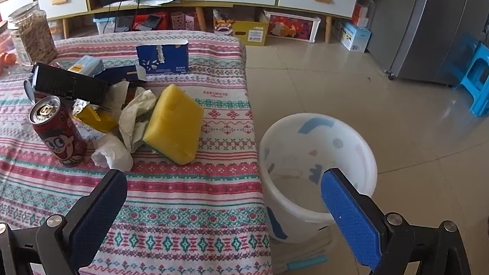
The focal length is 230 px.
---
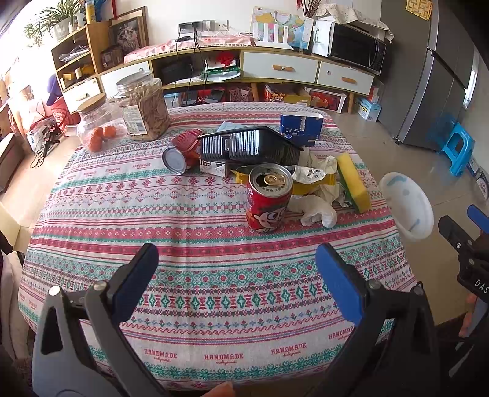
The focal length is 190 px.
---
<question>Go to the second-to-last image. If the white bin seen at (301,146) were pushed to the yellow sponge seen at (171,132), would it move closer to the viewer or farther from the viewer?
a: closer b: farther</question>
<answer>a</answer>
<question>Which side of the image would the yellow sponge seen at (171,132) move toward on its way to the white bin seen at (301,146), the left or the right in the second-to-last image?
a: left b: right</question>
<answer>b</answer>
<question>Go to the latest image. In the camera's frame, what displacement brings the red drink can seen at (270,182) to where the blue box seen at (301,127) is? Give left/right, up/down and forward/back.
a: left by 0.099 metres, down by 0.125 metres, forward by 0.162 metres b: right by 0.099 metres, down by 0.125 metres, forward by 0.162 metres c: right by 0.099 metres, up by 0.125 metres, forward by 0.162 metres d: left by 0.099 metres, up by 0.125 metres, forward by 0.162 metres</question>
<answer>c</answer>
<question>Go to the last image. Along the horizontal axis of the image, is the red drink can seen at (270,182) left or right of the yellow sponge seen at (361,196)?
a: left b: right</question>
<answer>a</answer>
